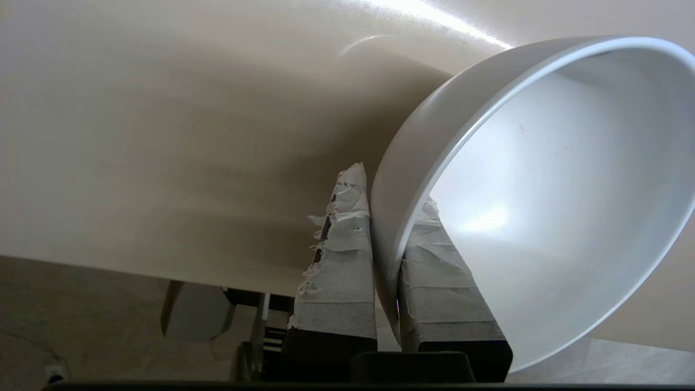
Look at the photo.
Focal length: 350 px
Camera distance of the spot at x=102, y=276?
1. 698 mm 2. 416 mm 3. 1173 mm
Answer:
3
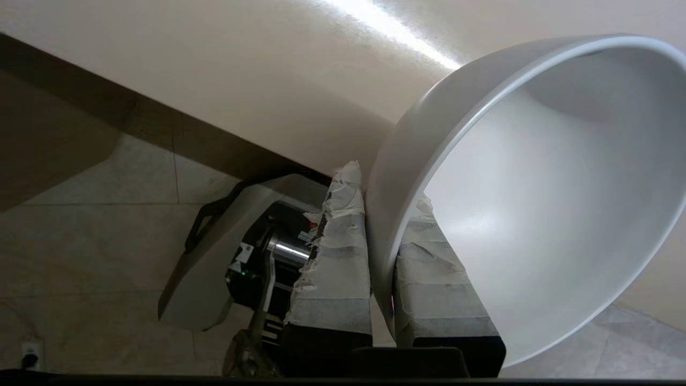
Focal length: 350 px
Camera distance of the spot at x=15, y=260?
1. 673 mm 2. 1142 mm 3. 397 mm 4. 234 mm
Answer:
2
